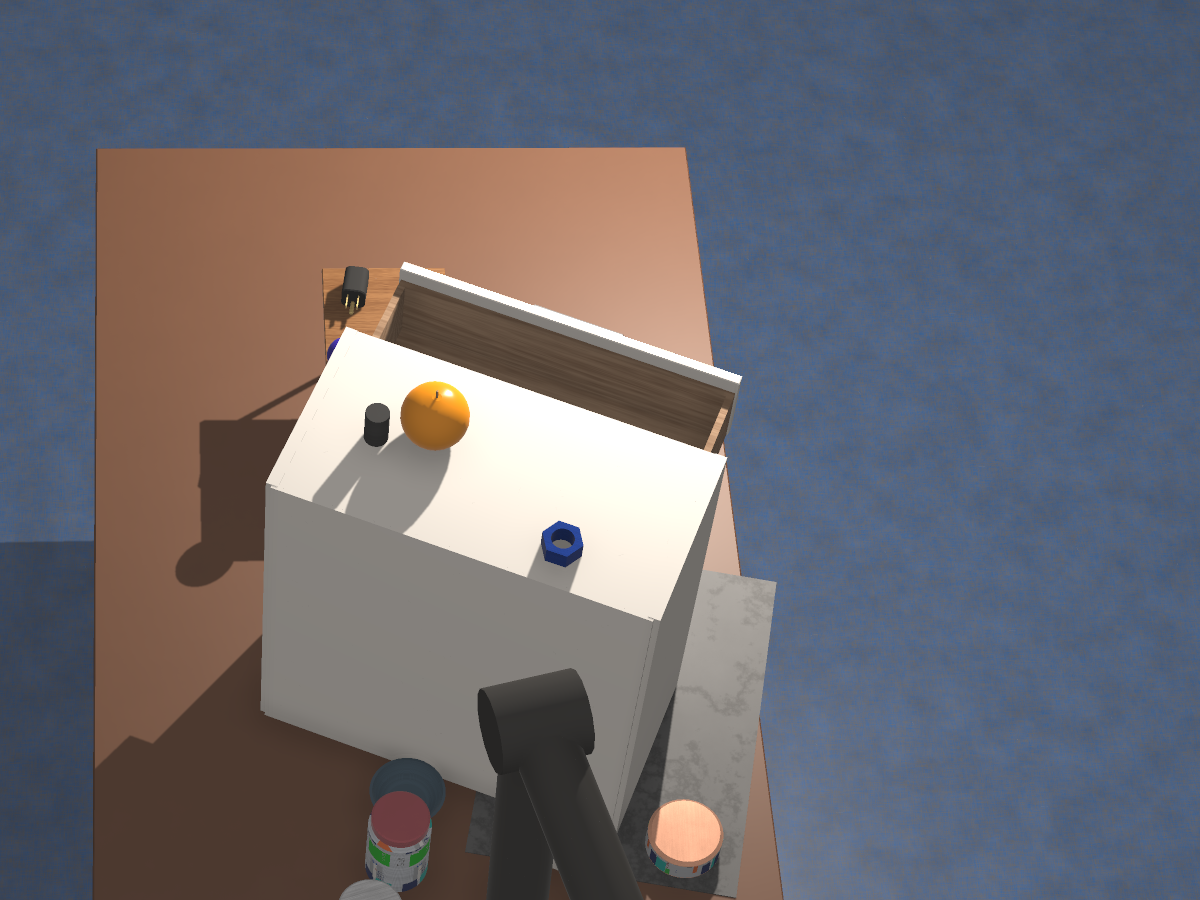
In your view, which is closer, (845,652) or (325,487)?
(325,487)

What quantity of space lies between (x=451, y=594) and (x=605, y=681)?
7.33 inches

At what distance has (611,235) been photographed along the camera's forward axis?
416.6 centimetres

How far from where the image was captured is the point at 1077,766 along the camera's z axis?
15.807 feet

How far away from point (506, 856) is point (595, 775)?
41.0 cm

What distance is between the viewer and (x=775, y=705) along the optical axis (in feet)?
15.842

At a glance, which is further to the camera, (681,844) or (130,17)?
(130,17)

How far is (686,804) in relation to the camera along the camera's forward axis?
3655 millimetres

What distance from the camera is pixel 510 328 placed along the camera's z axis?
3.542m

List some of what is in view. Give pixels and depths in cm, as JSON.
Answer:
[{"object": "jar", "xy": [398, 840], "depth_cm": 350.5}, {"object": "can", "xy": [684, 838], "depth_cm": 363.0}]

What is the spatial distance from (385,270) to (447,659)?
58.4cm

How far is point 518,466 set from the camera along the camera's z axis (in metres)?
3.386

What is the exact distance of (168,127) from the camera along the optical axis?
535.7 centimetres

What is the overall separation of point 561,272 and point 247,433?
18.41 inches

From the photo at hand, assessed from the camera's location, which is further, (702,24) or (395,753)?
(702,24)

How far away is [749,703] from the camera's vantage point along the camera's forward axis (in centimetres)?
378.1

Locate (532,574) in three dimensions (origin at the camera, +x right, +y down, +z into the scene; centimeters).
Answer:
(-6.8, 12.6, 331.1)

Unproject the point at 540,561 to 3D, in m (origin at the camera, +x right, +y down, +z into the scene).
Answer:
(-0.060, 0.113, 3.321)
